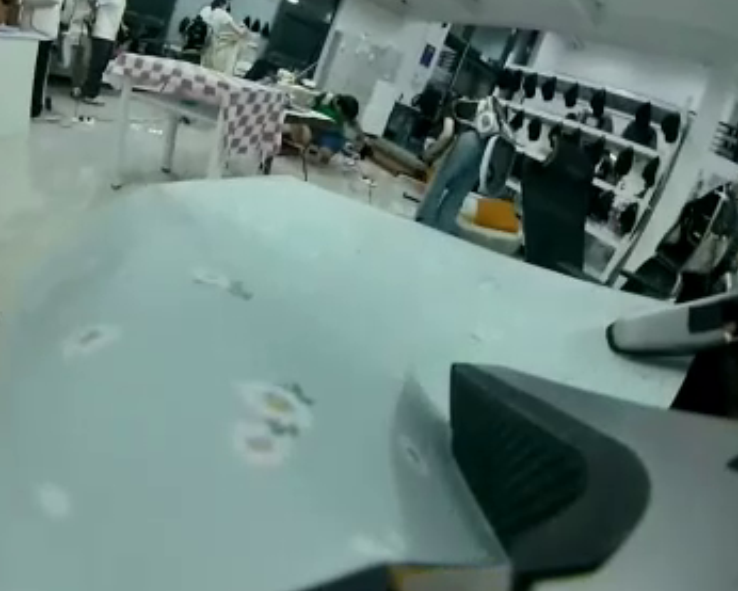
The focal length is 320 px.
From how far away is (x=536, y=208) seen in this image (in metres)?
1.079

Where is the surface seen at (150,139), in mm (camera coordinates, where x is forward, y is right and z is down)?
(2506, -2075, -1300)

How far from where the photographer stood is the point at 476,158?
6.503 ft

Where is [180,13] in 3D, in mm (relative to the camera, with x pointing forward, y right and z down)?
(3347, -3042, -3902)

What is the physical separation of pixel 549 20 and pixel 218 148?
13.656 ft

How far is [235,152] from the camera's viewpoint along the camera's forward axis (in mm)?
1568

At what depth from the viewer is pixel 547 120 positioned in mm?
2487

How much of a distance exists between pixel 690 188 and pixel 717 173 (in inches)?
230.71

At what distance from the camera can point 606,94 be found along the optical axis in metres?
2.001

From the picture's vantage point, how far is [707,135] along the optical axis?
5.600 feet

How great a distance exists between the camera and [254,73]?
3.777m

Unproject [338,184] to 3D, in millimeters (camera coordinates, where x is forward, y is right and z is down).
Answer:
(3097, -330, -1095)

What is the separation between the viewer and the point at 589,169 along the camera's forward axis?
1103 millimetres

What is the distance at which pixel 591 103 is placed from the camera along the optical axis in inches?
81.50
